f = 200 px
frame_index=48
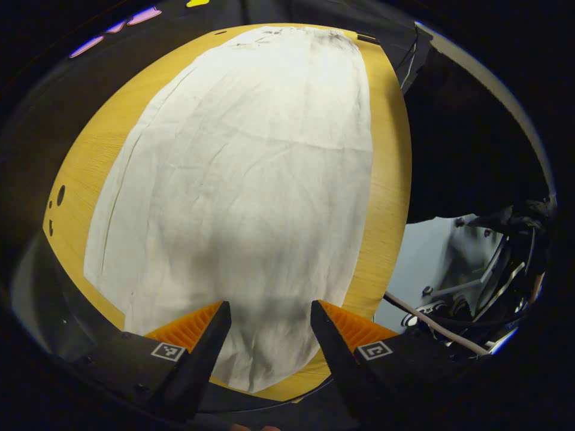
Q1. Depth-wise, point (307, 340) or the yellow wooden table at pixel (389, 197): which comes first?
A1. Point (307, 340).

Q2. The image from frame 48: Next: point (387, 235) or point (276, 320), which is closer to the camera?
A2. Point (276, 320).

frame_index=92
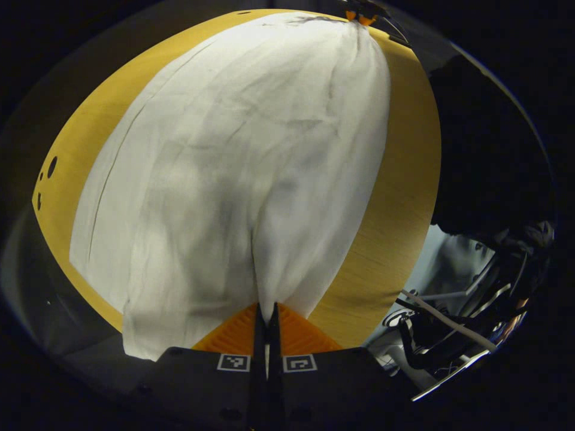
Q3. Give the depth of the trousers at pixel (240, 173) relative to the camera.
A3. 6 in.

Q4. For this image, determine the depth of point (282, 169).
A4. 6 in.

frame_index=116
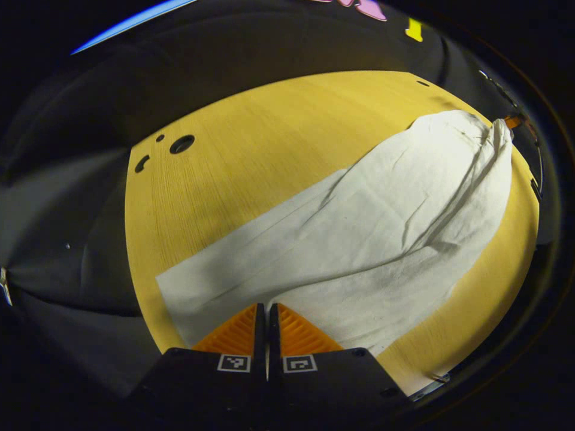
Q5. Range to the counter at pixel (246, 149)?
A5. 10 in.

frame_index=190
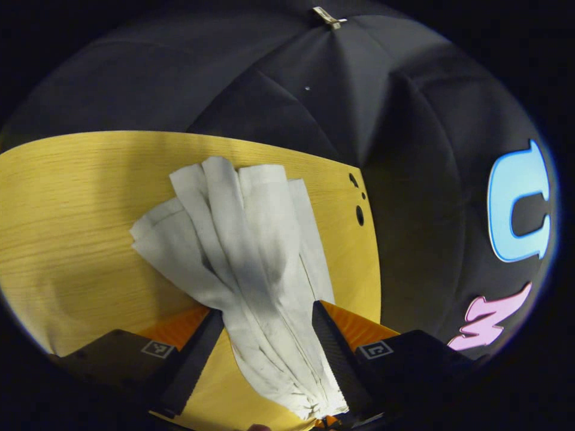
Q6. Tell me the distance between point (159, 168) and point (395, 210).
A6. 21 in.

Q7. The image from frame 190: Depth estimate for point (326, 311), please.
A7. 5 in.

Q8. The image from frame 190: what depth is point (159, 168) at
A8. 5 in.

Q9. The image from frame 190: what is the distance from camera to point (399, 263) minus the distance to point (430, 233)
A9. 3 in.

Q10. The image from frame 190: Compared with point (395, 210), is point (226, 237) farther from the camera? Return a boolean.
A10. False

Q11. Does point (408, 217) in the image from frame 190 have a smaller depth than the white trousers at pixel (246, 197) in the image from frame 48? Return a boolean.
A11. False

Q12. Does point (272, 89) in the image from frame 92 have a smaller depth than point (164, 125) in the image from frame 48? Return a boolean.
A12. True

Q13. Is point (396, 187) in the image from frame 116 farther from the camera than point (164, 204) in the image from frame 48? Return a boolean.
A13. True

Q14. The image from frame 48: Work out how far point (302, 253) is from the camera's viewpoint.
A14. 7 in.

